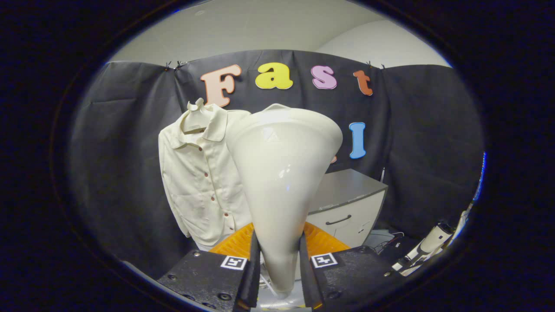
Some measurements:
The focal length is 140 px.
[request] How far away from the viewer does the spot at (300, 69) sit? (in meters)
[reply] 0.588
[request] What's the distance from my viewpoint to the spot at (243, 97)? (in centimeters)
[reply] 58.6
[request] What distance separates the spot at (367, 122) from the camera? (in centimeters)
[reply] 73.0
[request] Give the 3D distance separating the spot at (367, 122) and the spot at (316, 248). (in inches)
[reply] 35.4
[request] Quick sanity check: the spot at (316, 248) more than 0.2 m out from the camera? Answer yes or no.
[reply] no
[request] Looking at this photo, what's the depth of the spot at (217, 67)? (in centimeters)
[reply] 51.0
